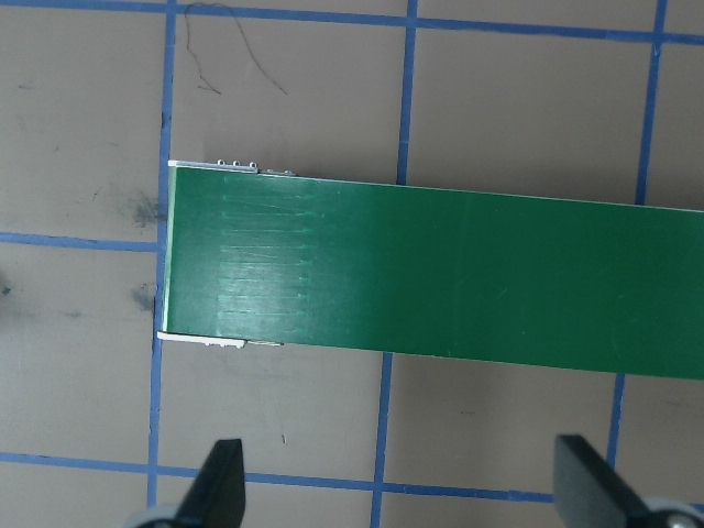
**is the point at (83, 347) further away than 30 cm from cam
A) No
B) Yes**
B

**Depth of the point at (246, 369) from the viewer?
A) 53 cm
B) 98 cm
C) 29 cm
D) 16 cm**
A

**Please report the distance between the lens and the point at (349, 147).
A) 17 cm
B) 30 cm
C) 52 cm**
C

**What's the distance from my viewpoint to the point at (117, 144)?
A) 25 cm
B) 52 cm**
B

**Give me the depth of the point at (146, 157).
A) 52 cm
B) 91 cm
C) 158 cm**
A

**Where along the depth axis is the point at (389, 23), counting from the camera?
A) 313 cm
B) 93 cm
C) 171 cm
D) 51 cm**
D

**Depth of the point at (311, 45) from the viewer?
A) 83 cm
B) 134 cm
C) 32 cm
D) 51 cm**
D

